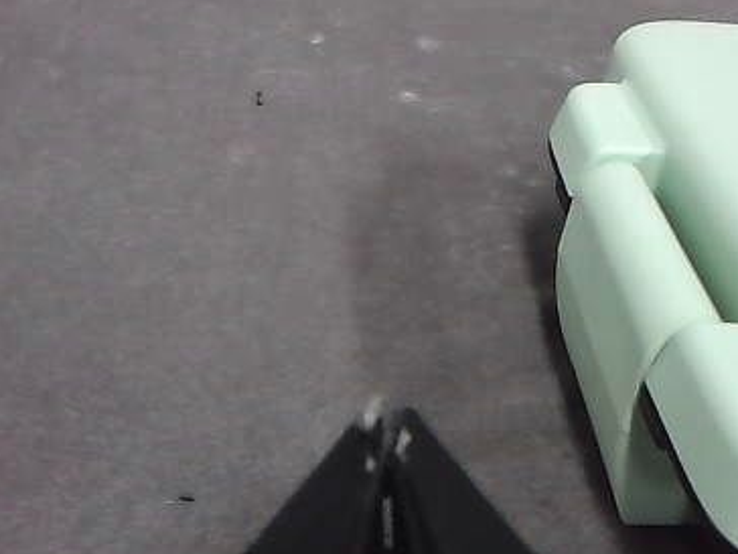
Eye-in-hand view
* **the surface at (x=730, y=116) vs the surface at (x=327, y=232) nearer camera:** the surface at (x=730, y=116)
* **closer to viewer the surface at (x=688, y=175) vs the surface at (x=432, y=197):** the surface at (x=688, y=175)
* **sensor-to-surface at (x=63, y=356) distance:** 12 in
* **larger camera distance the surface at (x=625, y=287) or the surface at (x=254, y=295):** the surface at (x=254, y=295)
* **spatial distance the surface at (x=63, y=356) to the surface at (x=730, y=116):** 9 in
